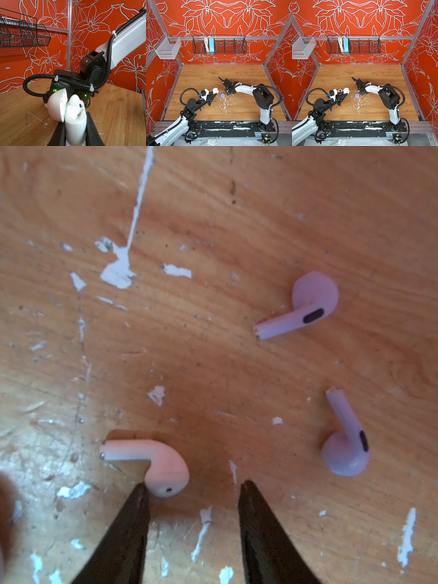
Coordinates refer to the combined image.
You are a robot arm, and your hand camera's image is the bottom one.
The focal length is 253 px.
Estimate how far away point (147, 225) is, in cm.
8.9
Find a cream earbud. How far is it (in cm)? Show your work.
Pixel: (167, 468)
Edges: (118, 439), (185, 487)
Size in the image = sqrt((185 - 118)**2 + (487 - 439)**2) = 82 px
Physical size ~ 3.1 cm
Distance from the camera = focal length * physical size / size in the image = 253 * 3.1 / 82 = 9.6 cm
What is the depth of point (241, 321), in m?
0.098
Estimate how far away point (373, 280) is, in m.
0.106
